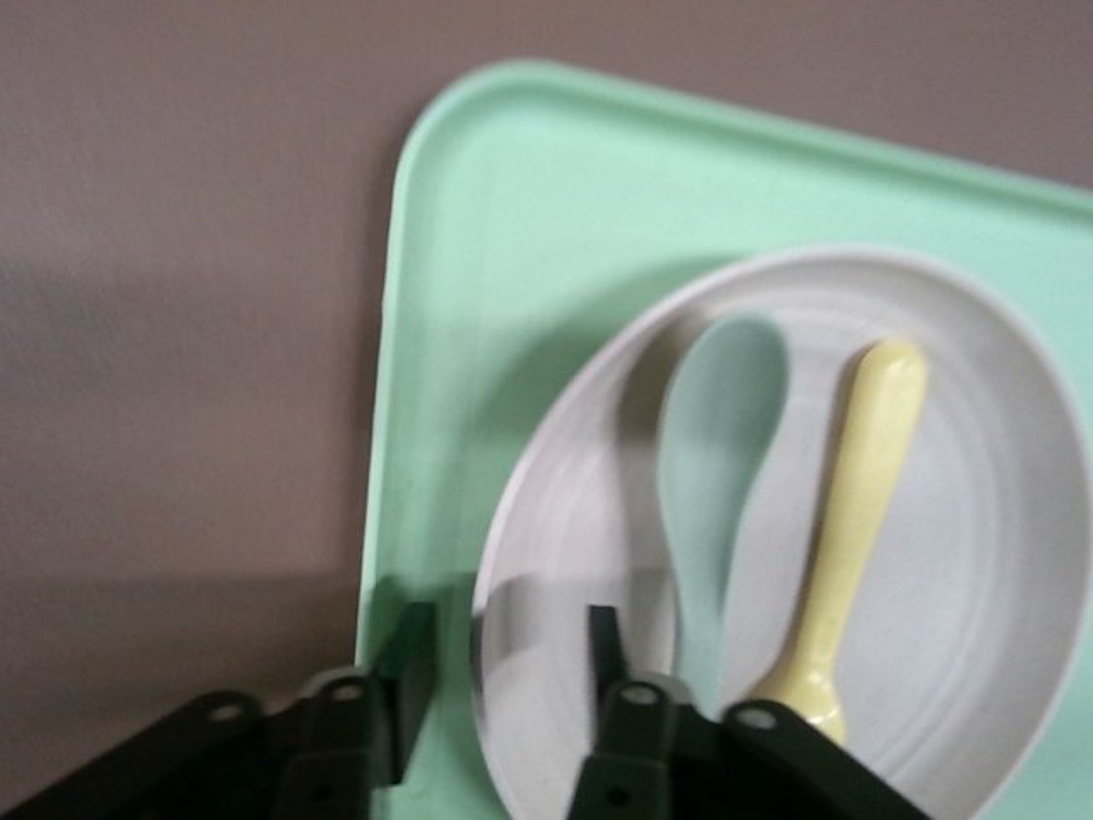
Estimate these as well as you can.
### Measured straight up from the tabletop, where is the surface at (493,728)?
2.6 centimeters

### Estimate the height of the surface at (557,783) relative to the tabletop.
1.9 centimeters

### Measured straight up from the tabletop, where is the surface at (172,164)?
0.0 centimeters

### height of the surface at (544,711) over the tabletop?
1.5 centimeters

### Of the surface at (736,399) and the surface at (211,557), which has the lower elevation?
The surface at (211,557)

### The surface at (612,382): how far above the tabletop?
1.8 centimeters

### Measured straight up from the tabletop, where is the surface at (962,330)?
1.6 centimeters

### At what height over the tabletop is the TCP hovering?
1.8 centimeters

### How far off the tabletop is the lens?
16.9 centimeters

